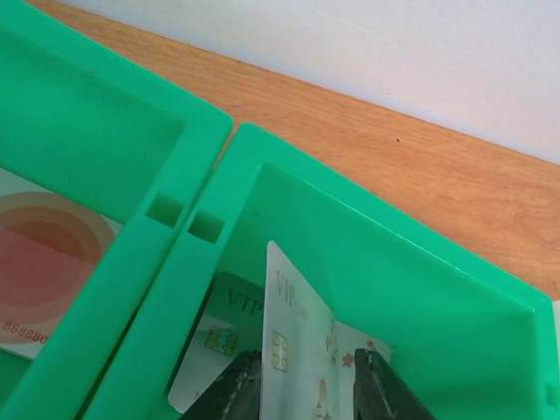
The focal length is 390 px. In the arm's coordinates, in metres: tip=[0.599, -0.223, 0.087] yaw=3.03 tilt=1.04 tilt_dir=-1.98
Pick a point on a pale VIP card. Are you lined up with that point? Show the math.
Pale VIP card: at (227, 332)
Spot straight below the gripper: (296, 377)
Offset right in the image ~ -0.006 m
Offset up in the image ~ 0.025 m
Image right, in the arm's axes = (cos(yaw), sin(yaw)) = (cos(3.03), sin(3.03)) = (-0.994, 0.111)
Image up, in the arm's axes = (-sin(yaw), cos(yaw)) = (-0.111, -0.994)
Move = offset right * image right + offset up * image up = -0.006 * (-0.994, 0.111) + 0.025 * (-0.111, -0.994) = (0.003, -0.026) m
Target = tip + move = (0.599, -0.223) + (0.003, -0.026) = (0.602, -0.249) m
Length of the move = sqrt(0.003**2 + (-0.026)**2) = 0.026 m
Lined up (within 0.02 m)? 0.026 >= 0.02, so no
